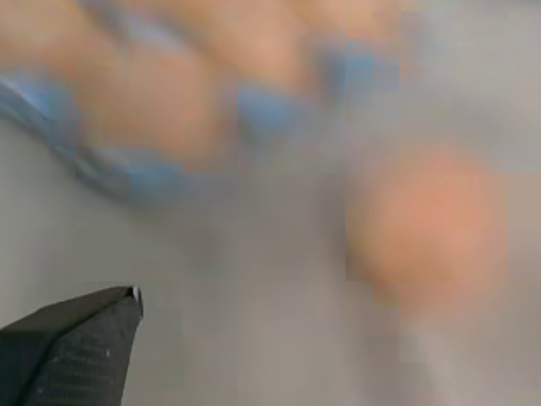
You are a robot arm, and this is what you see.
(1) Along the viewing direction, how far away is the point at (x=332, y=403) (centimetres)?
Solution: roughly 16.3cm
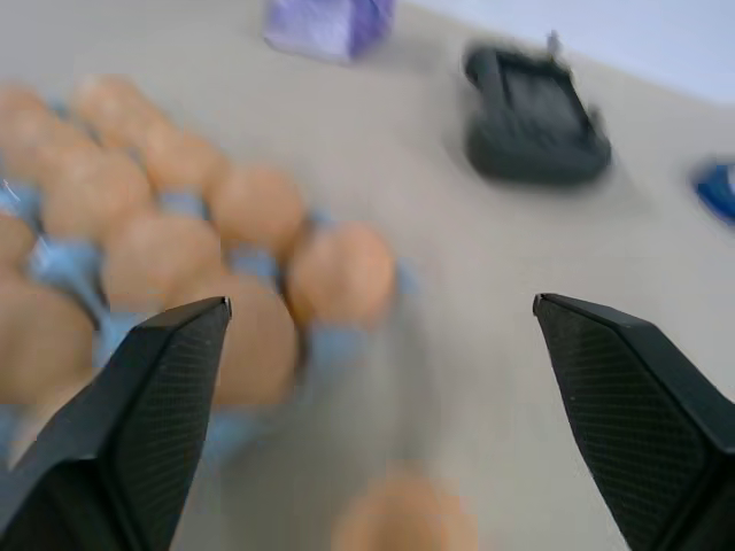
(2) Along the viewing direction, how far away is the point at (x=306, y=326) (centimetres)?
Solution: roughly 16.7cm
